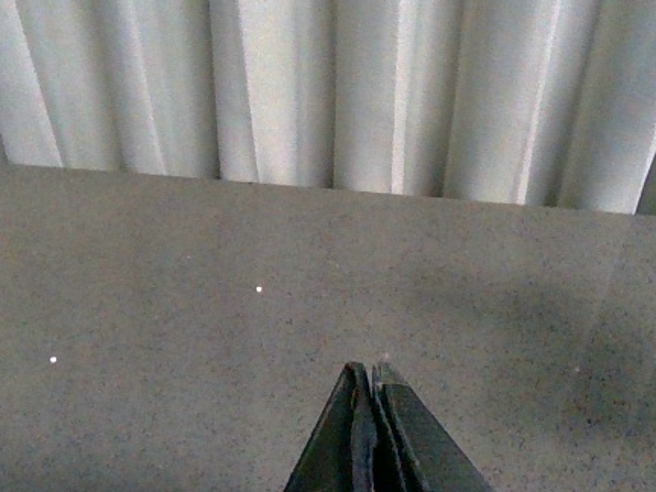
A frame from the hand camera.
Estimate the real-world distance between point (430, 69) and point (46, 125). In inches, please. 17.2 inches
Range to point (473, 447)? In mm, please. 388 millimetres
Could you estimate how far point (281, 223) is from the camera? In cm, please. 64.4 centimetres
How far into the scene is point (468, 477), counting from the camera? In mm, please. 73 millimetres
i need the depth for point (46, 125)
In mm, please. 688 millimetres
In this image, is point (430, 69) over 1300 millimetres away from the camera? nope
